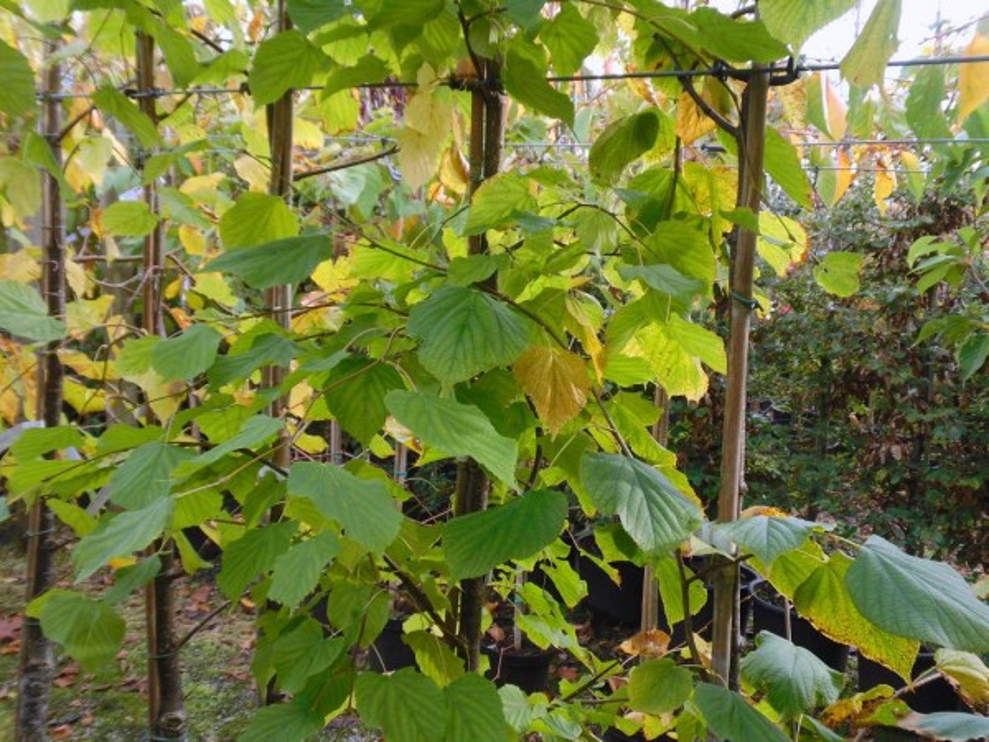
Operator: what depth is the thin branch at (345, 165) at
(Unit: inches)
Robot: 68 in.
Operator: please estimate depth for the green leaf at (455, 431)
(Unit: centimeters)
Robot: 109 cm.
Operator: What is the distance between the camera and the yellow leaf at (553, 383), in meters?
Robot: 1.26 m.
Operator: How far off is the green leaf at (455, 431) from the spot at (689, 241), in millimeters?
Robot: 473 mm.
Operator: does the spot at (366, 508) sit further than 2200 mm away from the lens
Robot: No.
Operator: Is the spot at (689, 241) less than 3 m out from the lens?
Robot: Yes.
